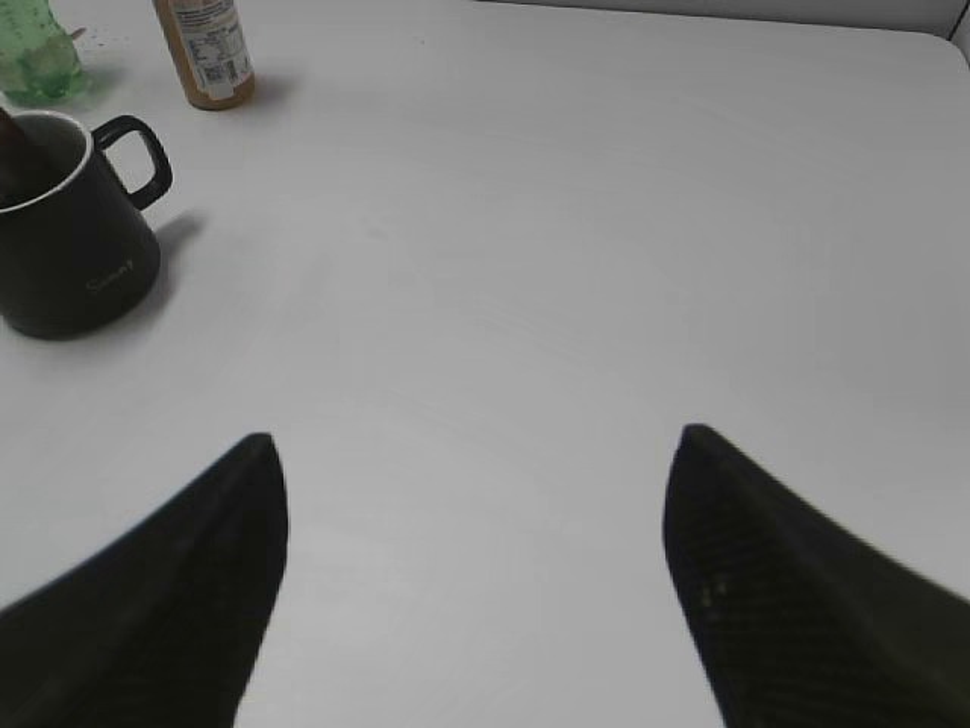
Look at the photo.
the mug approach-axis distance ahead of gripper (cm): 26.1
sideways offset of the mug from fingertips (cm): left by 19.3
